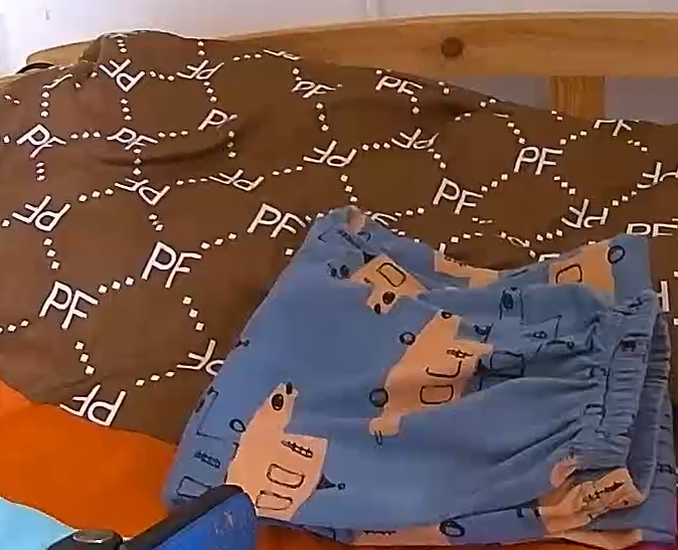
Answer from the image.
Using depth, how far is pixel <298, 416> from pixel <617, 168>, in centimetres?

33.7 centimetres.

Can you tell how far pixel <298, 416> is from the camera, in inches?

14.0 inches.

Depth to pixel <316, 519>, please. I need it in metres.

0.307 metres.

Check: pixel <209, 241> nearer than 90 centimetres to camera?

Yep.

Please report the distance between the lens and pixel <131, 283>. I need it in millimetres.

463 millimetres.

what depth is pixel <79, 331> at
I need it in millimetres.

440 millimetres.

